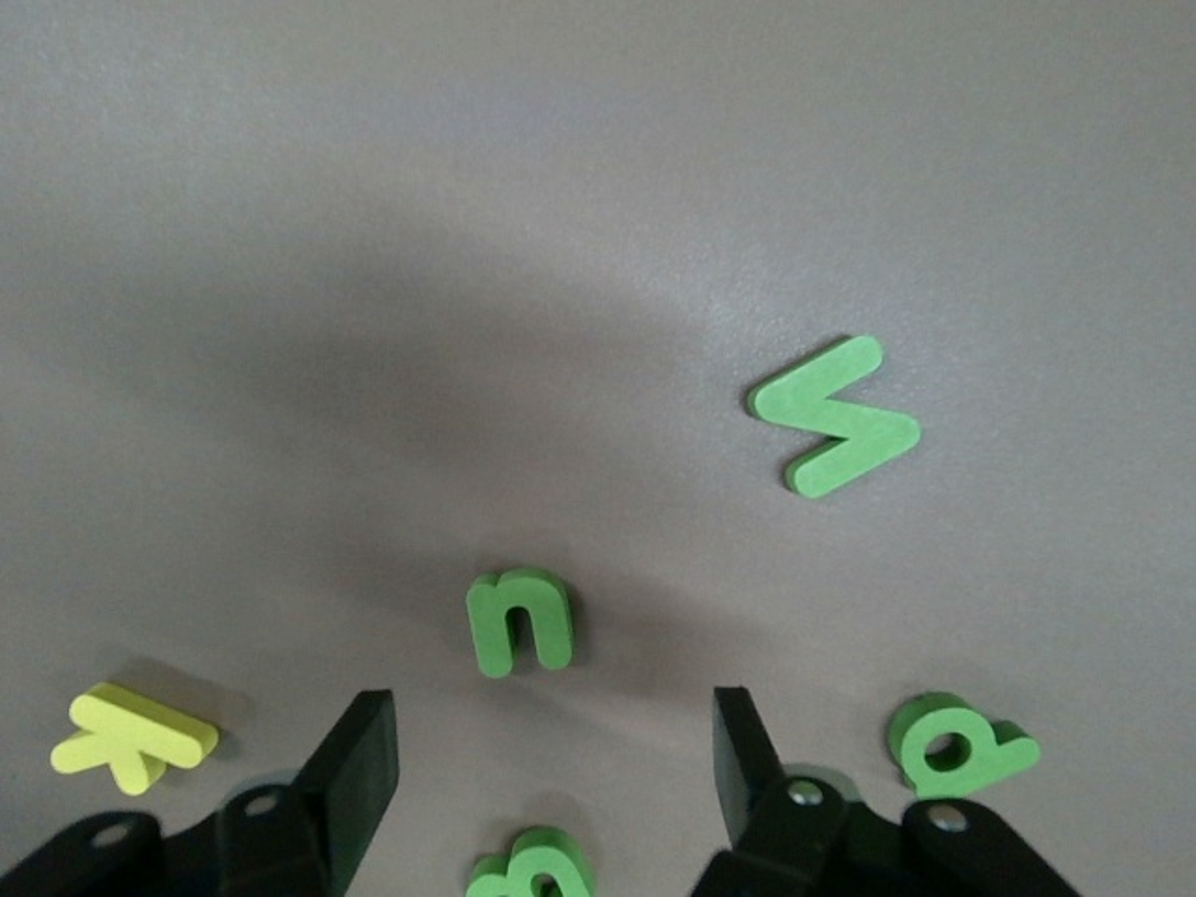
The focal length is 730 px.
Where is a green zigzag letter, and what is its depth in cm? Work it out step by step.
Pixel: (869, 438)
Edge pixels: (806, 359), (863, 473)
Span in the image = sqrt((863 - 806)^2 + (473 - 359)^2) = 127 px
True span: about 3.0 cm
Depth = focal length * true span / span in the image = 730 * 3.0 / 127 = 17.2 cm
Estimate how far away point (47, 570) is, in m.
0.176
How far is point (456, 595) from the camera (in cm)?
17.8
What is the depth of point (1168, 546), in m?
0.178
